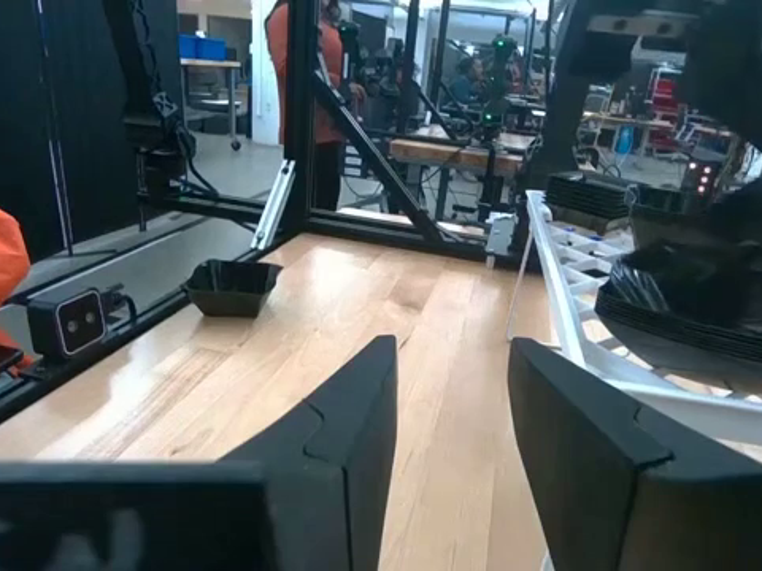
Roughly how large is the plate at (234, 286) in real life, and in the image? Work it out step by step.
Real size ≈ 8.4 cm
Edges: (186, 286), (270, 290)
Size in the image = √((270 − 186)² + (290 − 286)²) = 84 px
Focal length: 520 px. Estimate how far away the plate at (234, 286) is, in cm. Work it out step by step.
Distance from the camera = focal length × real size / size in the image = 520 × 8.4 / 84 = 52.0 cm
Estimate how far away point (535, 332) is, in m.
0.560
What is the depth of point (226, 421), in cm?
36.9
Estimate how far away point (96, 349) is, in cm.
42.6
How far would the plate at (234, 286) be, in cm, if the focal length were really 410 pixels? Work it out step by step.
Distance from the camera = focal length × real size / size in the image = 410 × 8.4 / 84 = 41.0 cm
